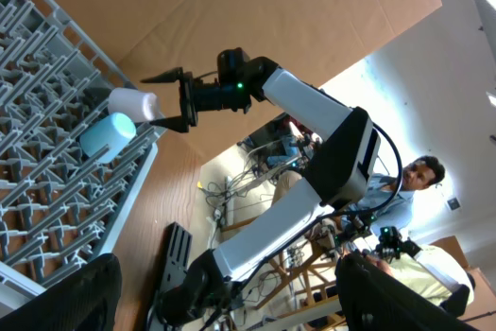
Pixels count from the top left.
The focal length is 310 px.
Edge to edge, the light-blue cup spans 6.4 centimeters.
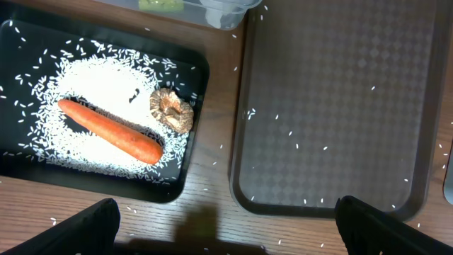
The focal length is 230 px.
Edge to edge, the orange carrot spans 2.4 centimeters.
